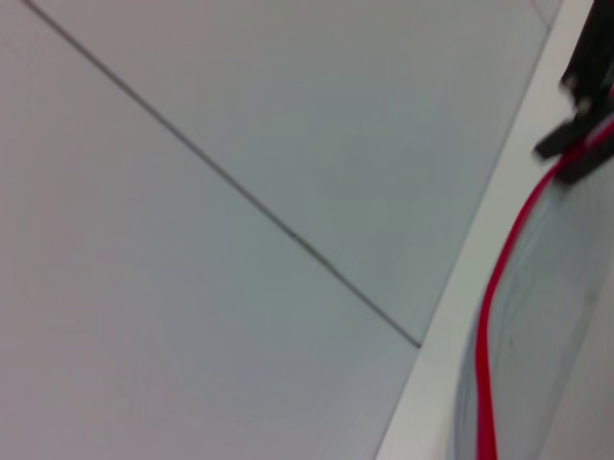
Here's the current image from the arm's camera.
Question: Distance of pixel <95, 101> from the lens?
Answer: ~12.9 in.

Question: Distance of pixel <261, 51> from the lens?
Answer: ~15.8 in.

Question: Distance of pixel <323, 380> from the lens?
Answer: ~17.4 in.

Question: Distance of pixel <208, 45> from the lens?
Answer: ~14.7 in.

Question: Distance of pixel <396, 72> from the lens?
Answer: ~19.5 in.

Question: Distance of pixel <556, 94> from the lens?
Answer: ~23.8 in.

